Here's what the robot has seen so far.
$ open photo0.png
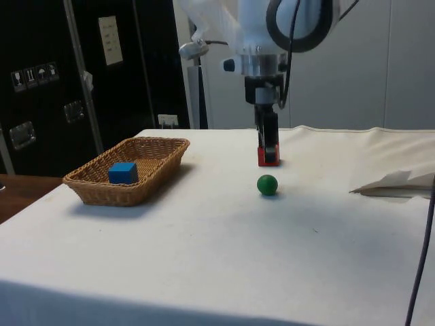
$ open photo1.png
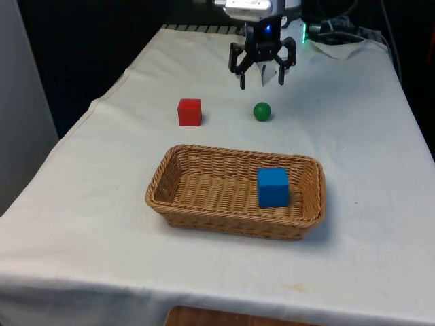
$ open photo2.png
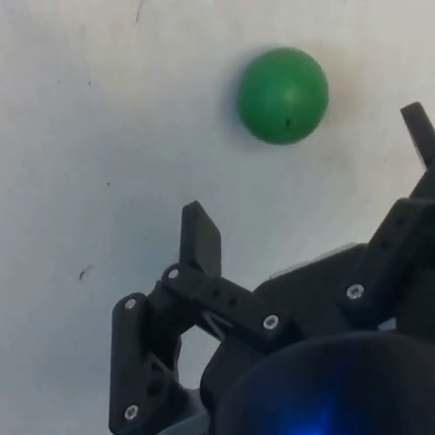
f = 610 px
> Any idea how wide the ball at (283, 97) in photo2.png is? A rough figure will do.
Roughly 43 millimeters
